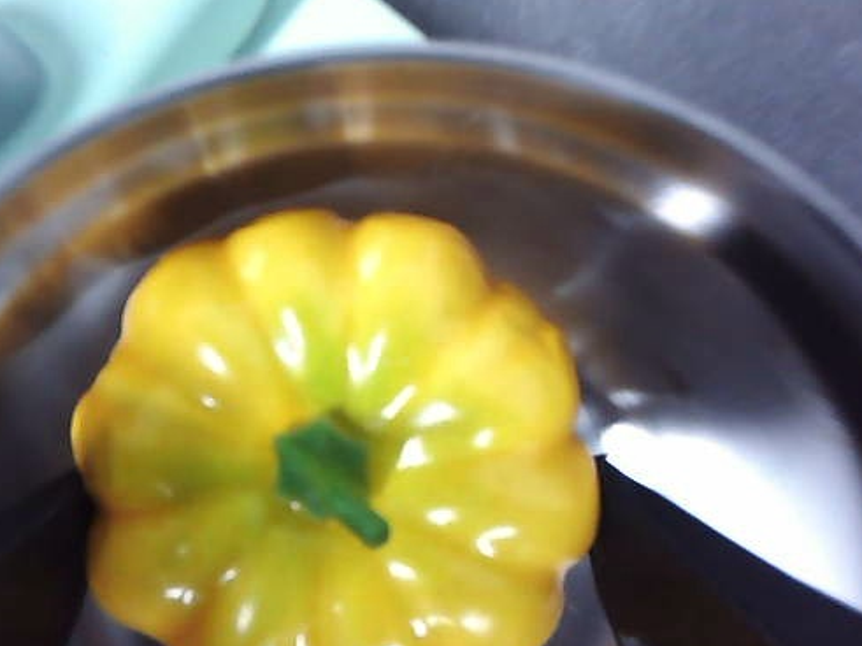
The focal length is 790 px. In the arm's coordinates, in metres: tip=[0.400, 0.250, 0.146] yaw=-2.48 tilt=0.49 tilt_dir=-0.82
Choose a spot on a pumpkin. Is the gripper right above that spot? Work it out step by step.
Pumpkin: at (336, 466)
Where the gripper would land: (344, 487)
Offset right in the image ≈ -0.001 m
Offset up in the image ≈ 0.006 m
Image right, in the arm's axes = (cos(yaw), sin(yaw)) = (cos(-2.48), sin(-2.48)) = (-0.789, -0.614)
Image up, in the arm's axes = (-sin(yaw), cos(yaw)) = (0.614, -0.789)
Move = offset right · image right + offset up · image up = -0.001 · (-0.789, -0.614) + 0.006 · (0.614, -0.789) = (0.004, -0.004) m
Goal = tip + move = (0.400, 0.250) + (0.004, -0.004) = (0.404, 0.246) m
Length of the move = √(0.004² + (-0.004)²) = 0.006 m
Lined up (within 0.02 m)? 0.006 < 0.02, so yes
